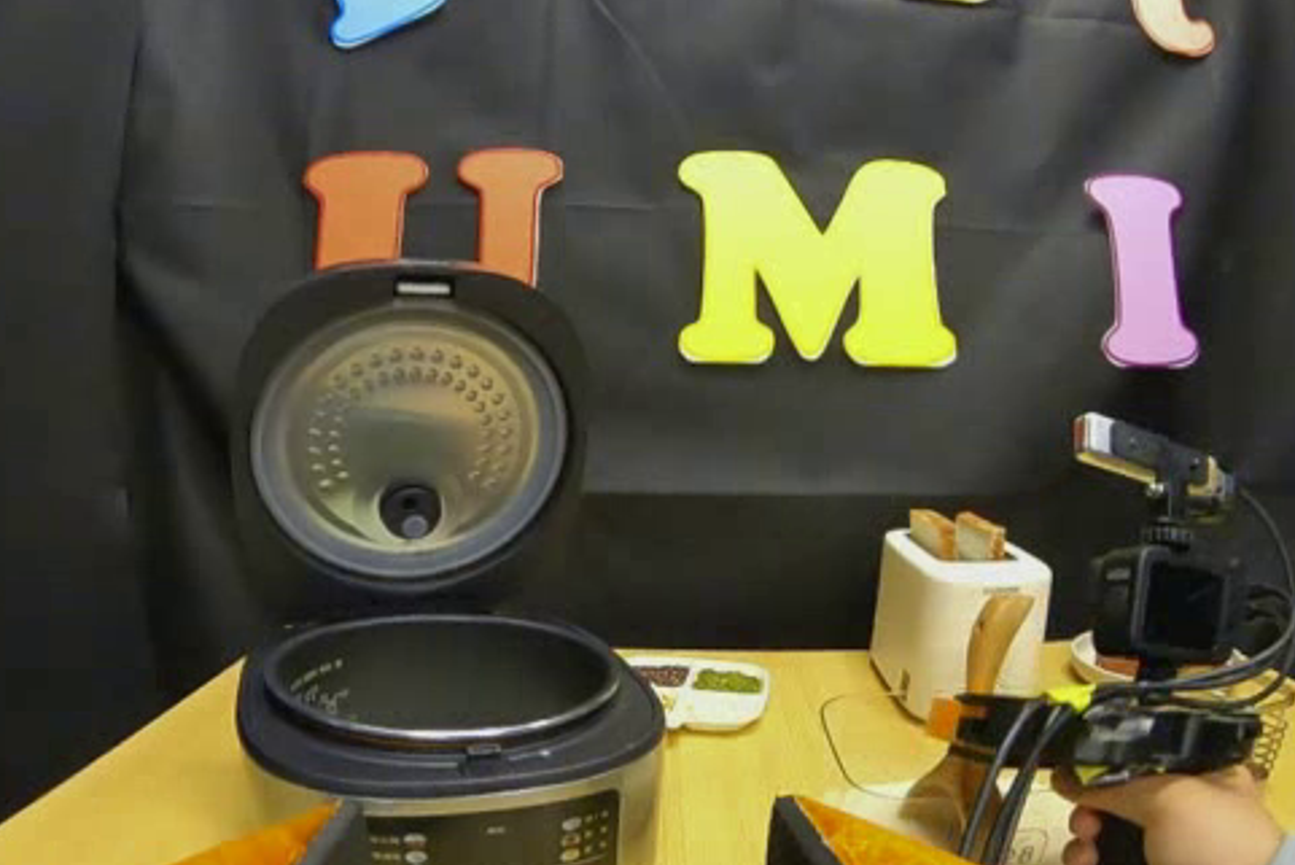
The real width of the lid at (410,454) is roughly 20.9cm.
